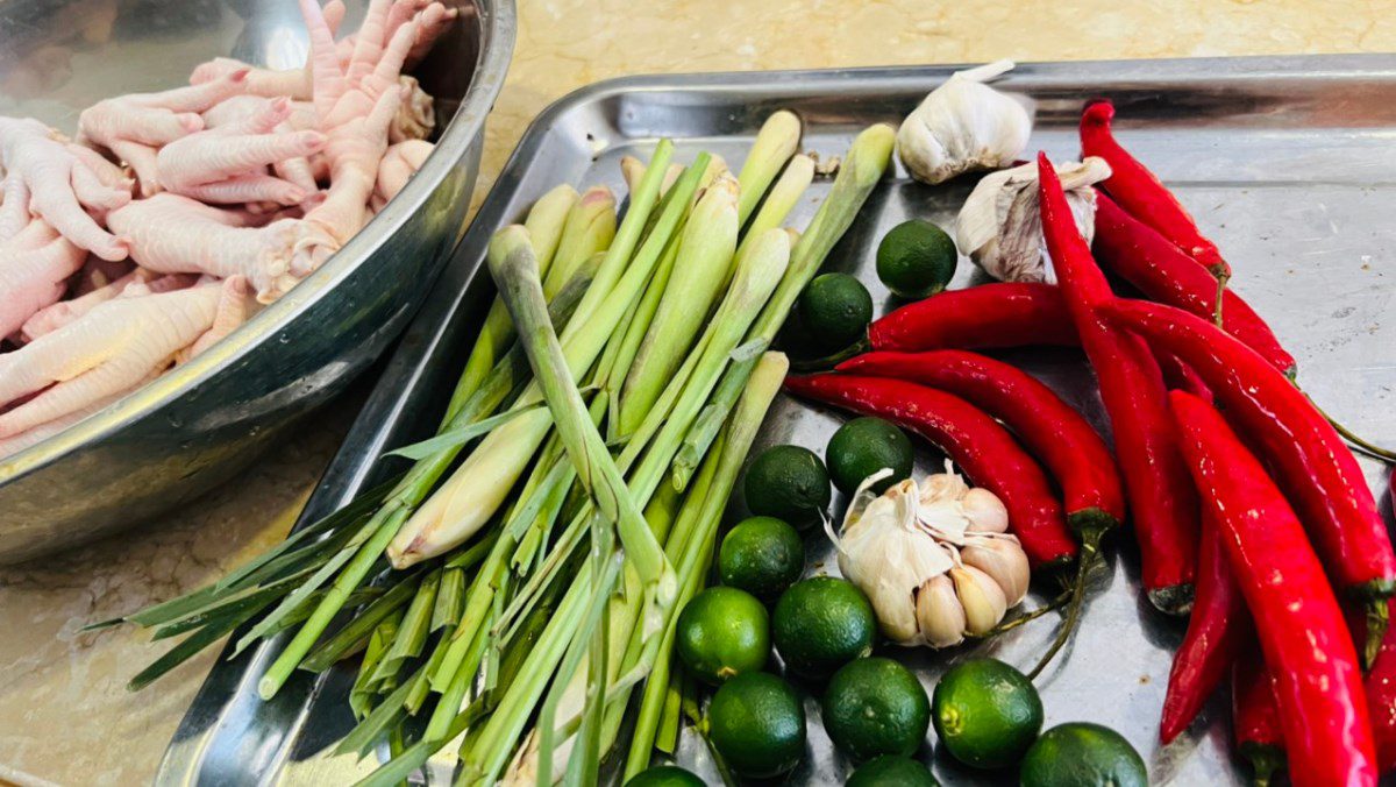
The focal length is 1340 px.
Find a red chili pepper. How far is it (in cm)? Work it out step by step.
Location: (1130, 410)
Endpoints: (1041, 154), (1184, 611)
Apparent size = sqrt((1184 - 1041)**2 + (611 - 154)**2) = 479 px
Actual size ~ 13.4 cm
Depth = focal length * actual size / apparent size = 1340 * 13.4 / 479 = 37.5 cm
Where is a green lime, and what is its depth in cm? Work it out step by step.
Location: (985, 713)
Endpoints: (941, 676), (1028, 745)
Apparent size = sqrt((1028 - 941)**2 + (745 - 676)**2) = 111 px
Actual size ~ 2.7 cm
Depth = focal length * actual size / apparent size = 1340 * 2.7 / 111 = 32.6 cm
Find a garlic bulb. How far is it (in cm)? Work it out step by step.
Location: (931, 558)
Endpoints: (847, 512), (1017, 604)
Apparent size = sqrt((1017 - 847)**2 + (604 - 512)**2) = 193 px
Actual size ~ 5.1 cm
Depth = focal length * actual size / apparent size = 1340 * 5.1 / 193 = 35.4 cm
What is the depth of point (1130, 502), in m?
0.38
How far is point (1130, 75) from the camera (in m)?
0.51
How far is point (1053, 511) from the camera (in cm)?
37.1
